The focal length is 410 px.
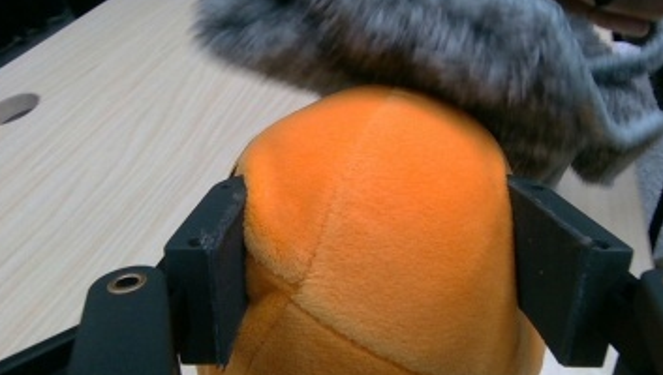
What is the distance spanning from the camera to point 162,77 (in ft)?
1.27

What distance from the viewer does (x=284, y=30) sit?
0.10m

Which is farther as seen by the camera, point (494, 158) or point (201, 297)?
point (494, 158)

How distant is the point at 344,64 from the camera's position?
9.4 centimetres

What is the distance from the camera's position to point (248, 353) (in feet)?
0.26

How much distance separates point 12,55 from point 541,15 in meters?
2.33

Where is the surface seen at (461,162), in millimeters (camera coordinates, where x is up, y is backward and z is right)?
(5, -80, 26)

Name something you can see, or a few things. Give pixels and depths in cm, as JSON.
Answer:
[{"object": "orange plush ball", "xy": [384, 250], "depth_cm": 7.3}]

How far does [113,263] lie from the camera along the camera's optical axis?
24.9 cm

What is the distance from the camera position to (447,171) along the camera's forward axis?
78mm

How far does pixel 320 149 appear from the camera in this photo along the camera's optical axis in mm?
81

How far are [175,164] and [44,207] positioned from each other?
9.4cm

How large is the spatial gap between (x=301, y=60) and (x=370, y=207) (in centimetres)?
4.8

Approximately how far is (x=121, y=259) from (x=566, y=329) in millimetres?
248

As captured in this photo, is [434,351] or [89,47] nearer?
[434,351]

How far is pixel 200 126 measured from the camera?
32.8 centimetres

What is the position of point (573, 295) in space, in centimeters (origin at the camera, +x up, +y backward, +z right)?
(-1.8, -6.6, 4.0)

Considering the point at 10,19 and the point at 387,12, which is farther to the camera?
the point at 10,19
